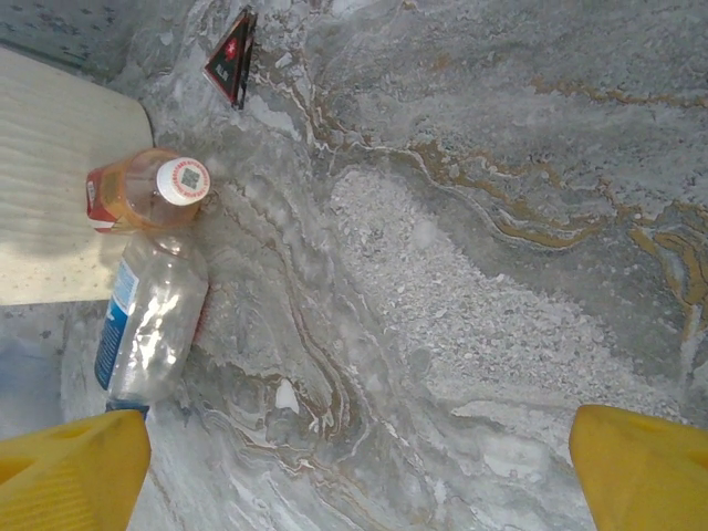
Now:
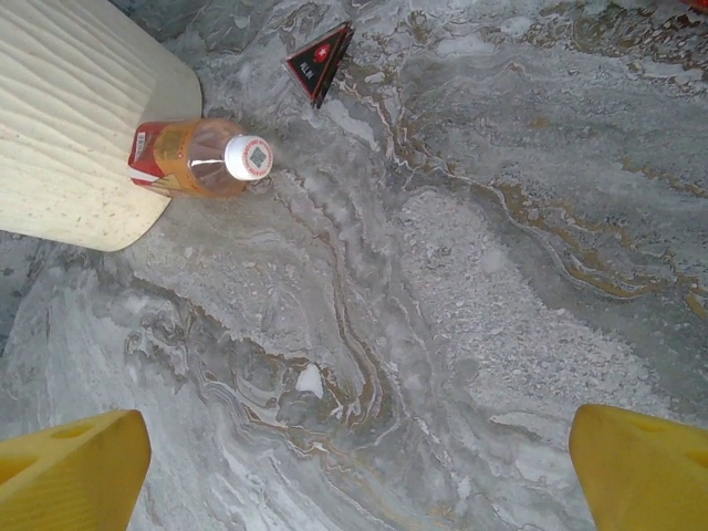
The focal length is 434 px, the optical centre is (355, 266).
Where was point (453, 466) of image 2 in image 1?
[425, 469]
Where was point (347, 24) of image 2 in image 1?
[247, 11]
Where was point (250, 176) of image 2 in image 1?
[188, 199]
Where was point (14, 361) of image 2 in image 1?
[68, 415]
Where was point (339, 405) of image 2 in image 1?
[314, 418]
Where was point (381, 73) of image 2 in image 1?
[288, 54]
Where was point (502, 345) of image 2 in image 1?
[449, 328]
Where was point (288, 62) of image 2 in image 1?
[206, 68]
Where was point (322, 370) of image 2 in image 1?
[294, 383]
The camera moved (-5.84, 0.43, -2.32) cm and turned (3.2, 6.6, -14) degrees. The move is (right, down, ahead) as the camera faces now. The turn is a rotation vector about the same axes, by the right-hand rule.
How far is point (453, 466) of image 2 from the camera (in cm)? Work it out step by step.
In image 1: (425, 469)
Lens distortion: small
Without the rotation = (425, 469) rotated by (-3.2, -6.6, 14) degrees = (321, 503)
Disparity in x = 321 - 453 = -132 px
Pixels from centre = 321 - 355 = -34 px
Depth = (focal length · move right - pixels from centre · move ahead) / disparity = (434 · (-5.84) - (-34) · (-2.32)) / (-132) = (-2534.56 - 78.88) / (-132) = -2613.44 / (-132) = 19.8 cm
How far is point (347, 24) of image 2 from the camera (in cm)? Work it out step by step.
In image 1: (247, 11)
Lens distortion: small
Without the rotation = (247, 11) rotated by (-3.2, -6.6, 14) degrees = (260, 12)
Disparity in x = 260 - 347 = -87 px
Pixels from centre = 260 - 355 = -95 px
Depth = (focal length · move right - pixels from centre · move ahead) / disparity = (434 · (-5.84) - (-95) · (-2.32)) / (-87) = (-2534.56 - 220.4) / (-87) = -2754.96 / (-87) = 31.7 cm
